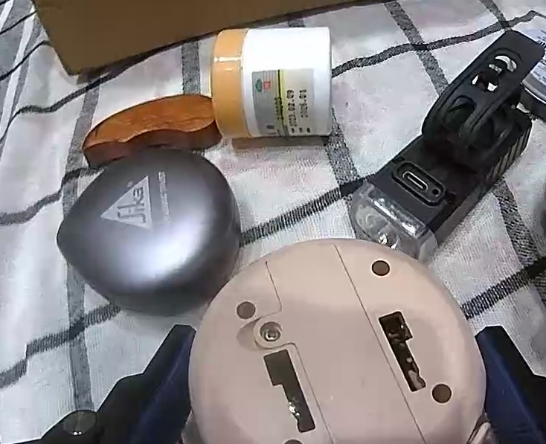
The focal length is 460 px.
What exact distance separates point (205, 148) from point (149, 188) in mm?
44

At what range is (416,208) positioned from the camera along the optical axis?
125 millimetres

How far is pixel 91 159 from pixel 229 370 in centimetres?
11.1

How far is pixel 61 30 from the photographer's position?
0.588ft

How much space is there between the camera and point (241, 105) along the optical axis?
0.15m

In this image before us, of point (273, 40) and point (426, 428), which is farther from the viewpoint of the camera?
point (273, 40)

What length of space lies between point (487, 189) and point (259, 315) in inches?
3.65

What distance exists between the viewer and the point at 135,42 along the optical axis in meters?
0.20

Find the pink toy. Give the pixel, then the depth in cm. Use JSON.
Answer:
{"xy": [338, 370], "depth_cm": 9.1}

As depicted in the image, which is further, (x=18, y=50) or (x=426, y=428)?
(x=18, y=50)

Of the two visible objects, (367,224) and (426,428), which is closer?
(426,428)

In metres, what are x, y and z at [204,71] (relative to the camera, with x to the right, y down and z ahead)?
(-0.031, -0.066, 0.194)

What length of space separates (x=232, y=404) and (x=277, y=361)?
0.01 meters

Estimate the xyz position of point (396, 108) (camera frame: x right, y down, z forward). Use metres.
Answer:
(0.048, -0.045, 0.171)

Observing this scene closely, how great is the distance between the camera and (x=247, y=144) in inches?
6.69

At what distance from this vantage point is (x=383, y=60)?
185 mm

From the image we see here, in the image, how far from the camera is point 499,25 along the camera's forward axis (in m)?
0.19

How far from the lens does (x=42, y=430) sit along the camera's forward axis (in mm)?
124
